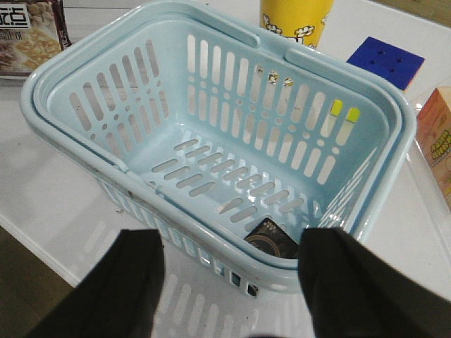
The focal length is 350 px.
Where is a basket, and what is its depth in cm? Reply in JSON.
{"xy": [213, 126], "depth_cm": 50.0}
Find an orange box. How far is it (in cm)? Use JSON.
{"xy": [434, 116], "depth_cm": 48.2}
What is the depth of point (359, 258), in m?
0.091
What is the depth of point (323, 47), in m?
0.662
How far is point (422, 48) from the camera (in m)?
0.666
